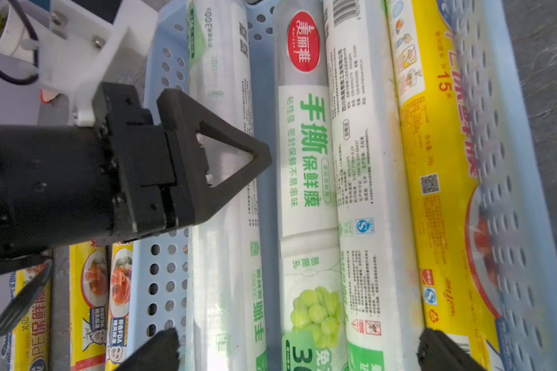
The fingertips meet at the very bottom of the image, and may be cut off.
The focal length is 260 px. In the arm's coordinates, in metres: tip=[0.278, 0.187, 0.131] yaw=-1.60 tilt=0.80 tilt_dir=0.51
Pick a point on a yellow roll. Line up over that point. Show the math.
Yellow roll: at (447, 174)
Where the gripper would land: (352, 312)
Gap right in the image ≈ 0.056 m
Gap up in the image ≈ 0.075 m
Image right, in the arm's axes = (cos(yaw), sin(yaw)) = (cos(-1.60), sin(-1.60)) = (-0.029, -1.000)
Image up, in the arm's axes = (-sin(yaw), cos(yaw)) = (1.000, -0.029)
Move = gap right · image right + gap up · image up = 0.056 · (-0.029, -1.000) + 0.075 · (1.000, -0.029) = (0.073, -0.058) m
Target = tip + move = (0.278, 0.187) + (0.073, -0.058) = (0.351, 0.129) m
Length of the move = √(0.073² + (-0.058)²) = 0.093 m
Lined up before the move (within 0.02 m)? 0.093 ≥ 0.02, so no
